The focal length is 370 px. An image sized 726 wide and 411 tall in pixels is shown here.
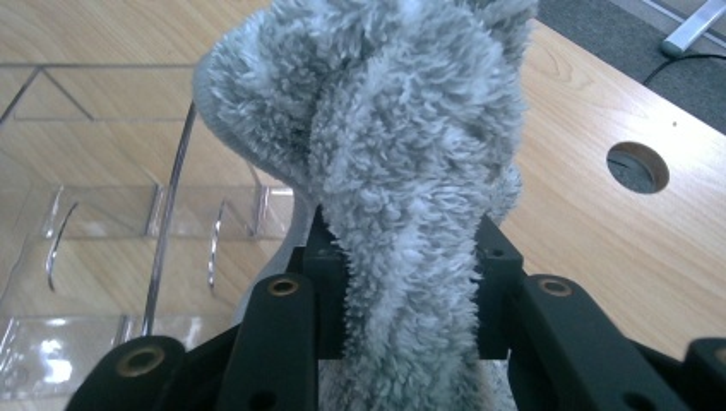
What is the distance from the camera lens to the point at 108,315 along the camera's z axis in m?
0.246

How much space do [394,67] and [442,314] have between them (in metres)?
0.050

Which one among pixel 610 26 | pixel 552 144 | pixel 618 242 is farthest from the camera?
pixel 610 26

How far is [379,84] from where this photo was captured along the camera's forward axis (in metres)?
0.075

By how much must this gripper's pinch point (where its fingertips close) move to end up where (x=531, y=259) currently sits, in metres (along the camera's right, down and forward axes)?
(0.115, 0.033, 0.158)

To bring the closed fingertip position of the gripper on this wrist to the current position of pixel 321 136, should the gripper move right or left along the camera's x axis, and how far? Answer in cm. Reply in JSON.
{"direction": "left", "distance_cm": 1.8}

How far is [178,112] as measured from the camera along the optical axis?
1.041ft

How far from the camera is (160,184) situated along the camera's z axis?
0.288 m

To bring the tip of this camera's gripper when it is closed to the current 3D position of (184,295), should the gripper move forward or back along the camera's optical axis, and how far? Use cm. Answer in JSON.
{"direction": "forward", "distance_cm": 14.1}

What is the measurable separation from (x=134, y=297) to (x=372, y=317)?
0.239 meters

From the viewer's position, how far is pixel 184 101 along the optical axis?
12.68 inches

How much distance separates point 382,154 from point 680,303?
298 mm

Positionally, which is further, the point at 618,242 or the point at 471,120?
the point at 618,242

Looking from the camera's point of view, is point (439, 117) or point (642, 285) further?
point (642, 285)

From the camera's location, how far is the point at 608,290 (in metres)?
0.262

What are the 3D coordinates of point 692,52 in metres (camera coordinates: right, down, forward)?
(1.131, -0.523, 1.268)

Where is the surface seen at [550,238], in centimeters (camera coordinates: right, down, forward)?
(14.1, 2.6, 27.8)

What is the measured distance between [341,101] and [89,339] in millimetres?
261

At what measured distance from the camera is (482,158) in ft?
0.246

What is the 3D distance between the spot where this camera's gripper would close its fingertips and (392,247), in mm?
37

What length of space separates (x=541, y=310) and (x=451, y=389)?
0.083 feet

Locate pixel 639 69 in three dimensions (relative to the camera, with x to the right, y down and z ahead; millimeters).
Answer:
(926, -453, 1233)

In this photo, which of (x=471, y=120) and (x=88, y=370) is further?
(x=88, y=370)

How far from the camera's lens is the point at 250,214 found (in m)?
0.279

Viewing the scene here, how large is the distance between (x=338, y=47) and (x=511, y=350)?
7.1cm

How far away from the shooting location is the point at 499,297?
7.8cm

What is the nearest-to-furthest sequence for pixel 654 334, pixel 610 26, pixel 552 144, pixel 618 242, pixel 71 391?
pixel 71 391, pixel 654 334, pixel 618 242, pixel 552 144, pixel 610 26
